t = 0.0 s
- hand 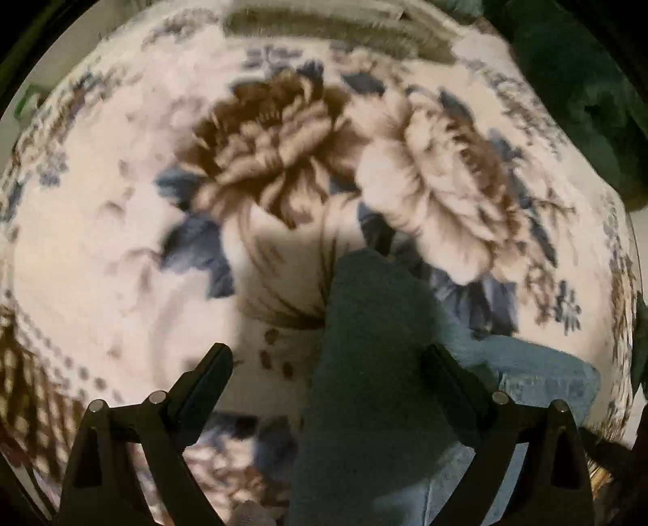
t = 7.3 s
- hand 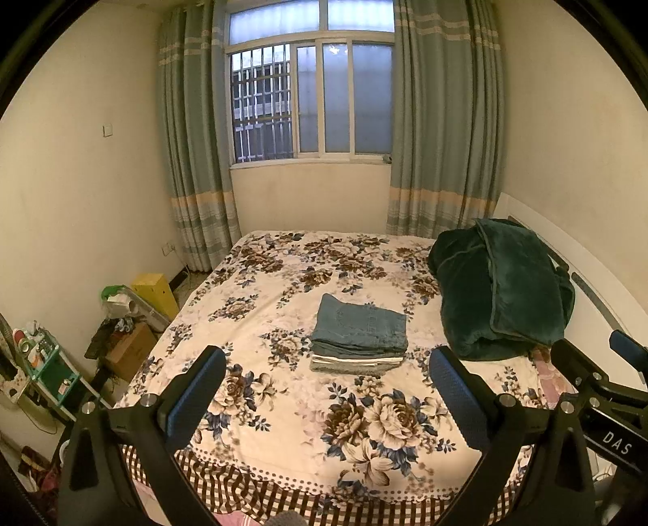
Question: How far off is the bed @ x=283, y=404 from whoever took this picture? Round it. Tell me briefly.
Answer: 0.68 meters.

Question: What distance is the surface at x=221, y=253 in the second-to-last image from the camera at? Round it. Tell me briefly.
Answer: That's 0.15 meters.

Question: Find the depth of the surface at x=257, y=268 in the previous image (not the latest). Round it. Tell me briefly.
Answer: The depth is 0.15 meters.

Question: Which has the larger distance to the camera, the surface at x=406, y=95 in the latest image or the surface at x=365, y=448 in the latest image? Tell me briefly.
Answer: It's the surface at x=406, y=95 in the latest image.

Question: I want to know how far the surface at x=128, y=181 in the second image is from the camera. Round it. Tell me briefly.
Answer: Its depth is about 1.29 meters.

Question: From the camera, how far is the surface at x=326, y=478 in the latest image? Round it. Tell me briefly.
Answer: The surface at x=326, y=478 in the latest image sits about 0.48 meters away.

